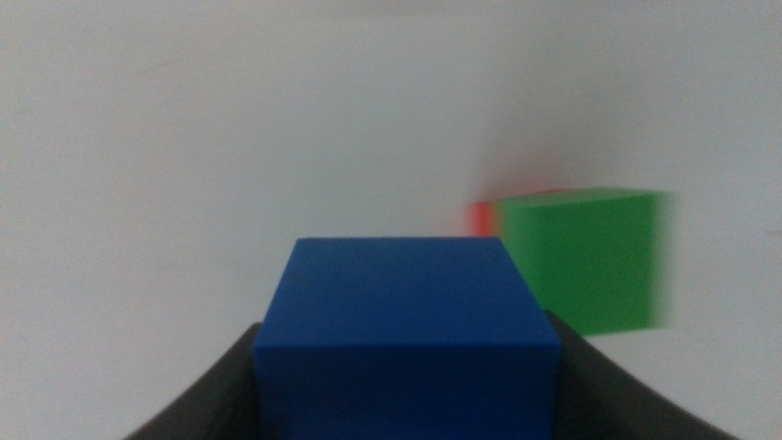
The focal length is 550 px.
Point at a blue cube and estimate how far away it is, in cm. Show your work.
Position in the image: (406, 348)
Edges: (257, 338), (556, 338)
Span in pixels = 556 - 257 = 299 px
Actual span ~ 5.5 cm
Depth = focal length * actual span / span in pixels = 550 * 5.5 / 299 = 10.1 cm
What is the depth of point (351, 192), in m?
0.295
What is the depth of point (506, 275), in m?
0.137
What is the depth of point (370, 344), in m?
0.104
